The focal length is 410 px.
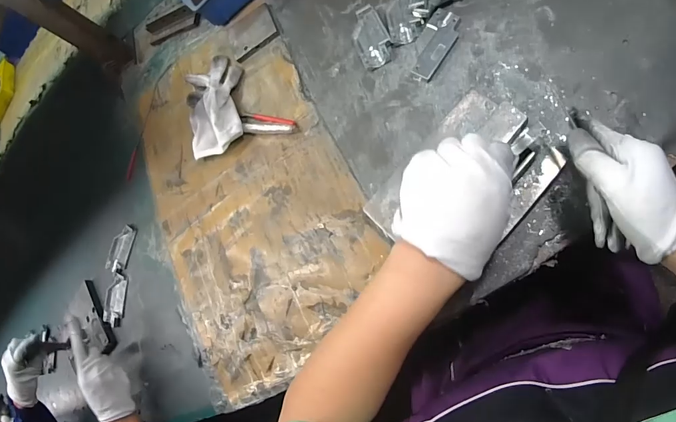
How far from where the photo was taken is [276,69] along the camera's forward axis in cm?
50.5

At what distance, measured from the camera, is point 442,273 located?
0.274 metres

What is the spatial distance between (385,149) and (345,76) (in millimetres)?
110

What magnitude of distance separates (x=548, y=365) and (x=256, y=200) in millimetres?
358

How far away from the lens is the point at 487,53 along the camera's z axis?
1.305 feet

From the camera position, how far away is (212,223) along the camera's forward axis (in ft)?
1.662

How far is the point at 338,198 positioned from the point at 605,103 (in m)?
0.300

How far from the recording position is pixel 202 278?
1.642ft

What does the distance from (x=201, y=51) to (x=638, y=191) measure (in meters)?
0.593

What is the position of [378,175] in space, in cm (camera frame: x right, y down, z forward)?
(4.2, -3.7, 42.5)

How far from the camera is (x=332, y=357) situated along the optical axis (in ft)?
0.987

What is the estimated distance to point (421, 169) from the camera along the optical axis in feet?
0.957

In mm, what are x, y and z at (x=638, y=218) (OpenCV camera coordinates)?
(200, 10, 222)

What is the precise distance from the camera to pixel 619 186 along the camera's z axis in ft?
0.758

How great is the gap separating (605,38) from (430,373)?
0.459m

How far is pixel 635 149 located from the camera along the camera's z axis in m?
0.232

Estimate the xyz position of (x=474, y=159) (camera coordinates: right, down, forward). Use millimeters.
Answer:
(95, -35, 274)

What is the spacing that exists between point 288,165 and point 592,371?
377mm
